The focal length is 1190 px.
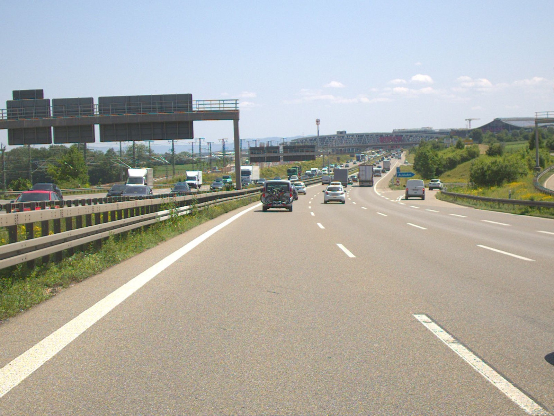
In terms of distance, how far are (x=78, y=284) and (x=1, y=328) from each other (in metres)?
5.36

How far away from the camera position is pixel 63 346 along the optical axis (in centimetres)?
1156

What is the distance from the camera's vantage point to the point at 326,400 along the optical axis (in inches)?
350

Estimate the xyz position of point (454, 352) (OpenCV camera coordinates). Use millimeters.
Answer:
(1701, 1369, 11379)

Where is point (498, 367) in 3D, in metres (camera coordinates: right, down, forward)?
(1.95, 1.39, 10.48)

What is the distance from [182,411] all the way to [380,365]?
283 centimetres

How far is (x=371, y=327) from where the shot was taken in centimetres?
1334

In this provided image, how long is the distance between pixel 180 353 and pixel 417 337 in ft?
8.97

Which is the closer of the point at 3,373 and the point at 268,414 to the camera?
the point at 268,414

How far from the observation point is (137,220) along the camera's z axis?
30.0 meters

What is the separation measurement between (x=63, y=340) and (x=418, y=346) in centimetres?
356

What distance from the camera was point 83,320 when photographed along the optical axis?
1365 centimetres

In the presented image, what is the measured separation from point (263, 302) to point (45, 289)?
10.2ft

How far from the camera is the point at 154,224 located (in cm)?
3337

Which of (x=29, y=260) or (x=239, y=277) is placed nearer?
(x=29, y=260)

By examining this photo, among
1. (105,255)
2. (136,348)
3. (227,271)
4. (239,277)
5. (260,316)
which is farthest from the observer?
(105,255)

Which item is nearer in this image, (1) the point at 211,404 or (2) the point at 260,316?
(1) the point at 211,404

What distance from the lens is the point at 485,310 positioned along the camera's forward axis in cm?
1535

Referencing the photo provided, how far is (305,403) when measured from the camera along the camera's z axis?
8.62 meters

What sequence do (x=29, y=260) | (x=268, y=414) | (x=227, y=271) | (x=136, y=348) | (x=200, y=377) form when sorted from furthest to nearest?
(x=227, y=271)
(x=29, y=260)
(x=136, y=348)
(x=200, y=377)
(x=268, y=414)

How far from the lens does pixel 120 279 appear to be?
64.2ft

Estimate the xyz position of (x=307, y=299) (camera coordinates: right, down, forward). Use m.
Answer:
(0.44, 1.27, 16.71)

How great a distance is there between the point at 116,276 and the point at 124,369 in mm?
10303
